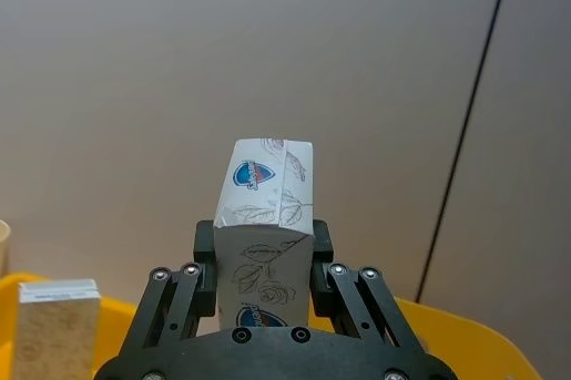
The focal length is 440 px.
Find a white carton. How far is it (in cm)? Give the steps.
Pixel: (264, 211)
Endpoints: (214, 233), (312, 233)
Size in the image = 312 − 214 = 98 px
Actual size ≈ 3.4 cm
Distance from the camera = focal length × actual size ÷ size in the image = 440 × 3.4 ÷ 98 = 15.3 cm
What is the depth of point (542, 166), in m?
0.401
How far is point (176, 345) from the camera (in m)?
0.120
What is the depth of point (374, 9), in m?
0.413
